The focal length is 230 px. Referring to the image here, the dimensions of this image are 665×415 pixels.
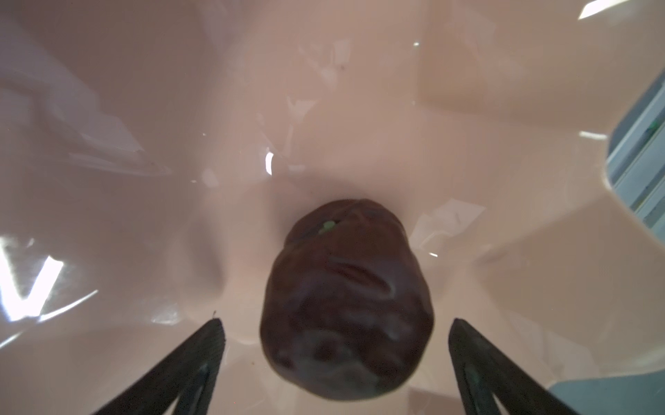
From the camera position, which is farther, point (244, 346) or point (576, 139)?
point (244, 346)

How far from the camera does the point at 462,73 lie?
7.0 cm

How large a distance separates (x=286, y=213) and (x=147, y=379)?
6.4cm

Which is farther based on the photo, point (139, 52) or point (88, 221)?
point (88, 221)

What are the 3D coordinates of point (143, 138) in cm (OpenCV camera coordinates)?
(-6.4, -1.9, 7.7)

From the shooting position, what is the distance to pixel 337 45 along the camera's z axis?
66mm

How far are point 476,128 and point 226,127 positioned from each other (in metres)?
0.083

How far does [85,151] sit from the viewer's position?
7.7cm

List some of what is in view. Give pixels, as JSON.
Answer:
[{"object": "dark brown-purple fruit", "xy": [345, 305]}]

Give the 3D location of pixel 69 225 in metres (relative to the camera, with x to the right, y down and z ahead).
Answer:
(-0.098, 0.009, 0.086)

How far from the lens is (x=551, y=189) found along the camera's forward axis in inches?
3.34

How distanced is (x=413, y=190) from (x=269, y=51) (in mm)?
66

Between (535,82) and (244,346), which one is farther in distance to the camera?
(244,346)

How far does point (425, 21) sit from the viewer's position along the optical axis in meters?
0.063

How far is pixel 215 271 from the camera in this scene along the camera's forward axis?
0.101 metres

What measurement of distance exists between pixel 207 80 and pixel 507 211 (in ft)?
0.372

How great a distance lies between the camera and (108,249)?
91 mm

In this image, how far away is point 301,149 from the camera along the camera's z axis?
0.084 meters
